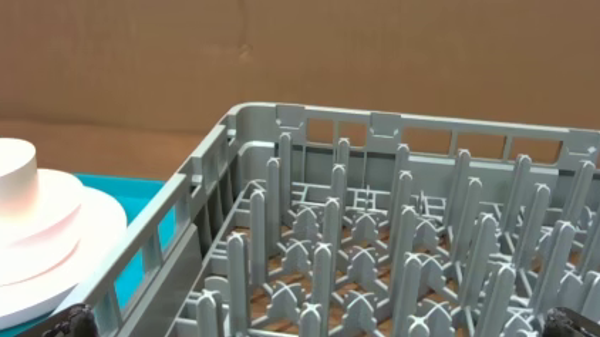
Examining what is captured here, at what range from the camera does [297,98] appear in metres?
0.608

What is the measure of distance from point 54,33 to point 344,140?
1.423 feet

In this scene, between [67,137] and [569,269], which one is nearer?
[569,269]

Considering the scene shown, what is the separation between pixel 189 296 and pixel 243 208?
126mm

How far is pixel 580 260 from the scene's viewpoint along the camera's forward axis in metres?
0.372

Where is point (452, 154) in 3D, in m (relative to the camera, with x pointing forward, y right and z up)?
(0.448, 0.151, 0.014)

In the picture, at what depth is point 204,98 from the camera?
0.627 metres

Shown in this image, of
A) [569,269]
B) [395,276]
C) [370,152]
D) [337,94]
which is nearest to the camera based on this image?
[395,276]

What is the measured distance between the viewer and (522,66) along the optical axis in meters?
0.544

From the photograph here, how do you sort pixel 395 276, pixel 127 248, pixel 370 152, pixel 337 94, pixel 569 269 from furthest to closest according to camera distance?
pixel 337 94 > pixel 370 152 > pixel 569 269 > pixel 395 276 > pixel 127 248

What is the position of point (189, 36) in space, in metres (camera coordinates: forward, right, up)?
(0.591, -0.140, 0.169)

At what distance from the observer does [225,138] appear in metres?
0.421

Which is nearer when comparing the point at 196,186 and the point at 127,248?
the point at 127,248

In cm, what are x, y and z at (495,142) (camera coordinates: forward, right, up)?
(49.8, 21.5, 2.8)

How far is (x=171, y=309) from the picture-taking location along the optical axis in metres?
0.312

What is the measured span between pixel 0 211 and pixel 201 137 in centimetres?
32.0

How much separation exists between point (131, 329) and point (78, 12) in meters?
0.486

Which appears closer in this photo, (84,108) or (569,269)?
(569,269)

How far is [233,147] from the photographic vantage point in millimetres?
444

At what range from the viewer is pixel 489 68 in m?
0.552

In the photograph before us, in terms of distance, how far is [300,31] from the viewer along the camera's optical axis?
567 mm

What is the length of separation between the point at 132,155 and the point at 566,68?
1.777 feet

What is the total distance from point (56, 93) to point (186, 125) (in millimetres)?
192
